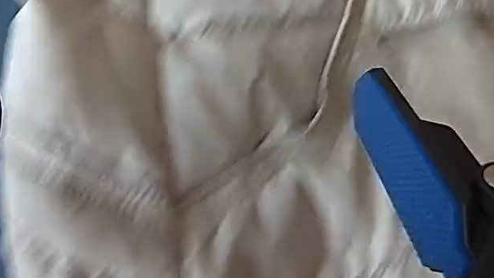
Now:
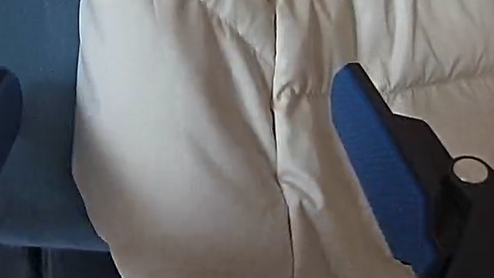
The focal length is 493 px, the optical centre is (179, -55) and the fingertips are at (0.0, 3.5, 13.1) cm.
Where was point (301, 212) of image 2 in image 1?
out of view
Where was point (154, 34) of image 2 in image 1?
out of view
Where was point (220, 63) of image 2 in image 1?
out of view
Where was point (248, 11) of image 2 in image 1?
[150, 275]
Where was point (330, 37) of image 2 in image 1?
[272, 258]
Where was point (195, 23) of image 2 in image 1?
out of view
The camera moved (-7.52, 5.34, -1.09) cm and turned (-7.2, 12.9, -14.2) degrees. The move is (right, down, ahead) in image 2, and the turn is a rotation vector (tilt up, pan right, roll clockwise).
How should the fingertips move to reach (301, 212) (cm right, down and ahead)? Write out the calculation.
Same point in image 1: out of view, so can't triangulate
Depth ≈ 11.3 cm
Right of the camera ≈ 3.2 cm
Down from the camera ≈ 7.0 cm
Offset = (right, down, depth) − fingertips = (3.2, 7.0, 11.3) − (0.0, 3.5, 13.1) = (3.2, 3.5, -1.8) cm
Between the fingers? no
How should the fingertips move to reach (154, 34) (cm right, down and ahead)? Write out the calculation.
Same point in image 1: out of view, so can't triangulate
Depth ≈ 11.4 cm
Right of the camera = (x − centre x) × depth ÷ focal length = (154 − 179) × 11.4 ÷ 493 = -0.6 cm
Down from the camera = (y − centre y) × depth ÷ focal length = (34 − (-55)) × 11.4 ÷ 493 = 2.1 cm
Offset = (right, down, depth) − fingertips = (-0.6, 2.1, 11.4) − (0.0, 3.5, 13.1) = (-0.6, -1.4, -1.7) cm
Between the fingers? maybe
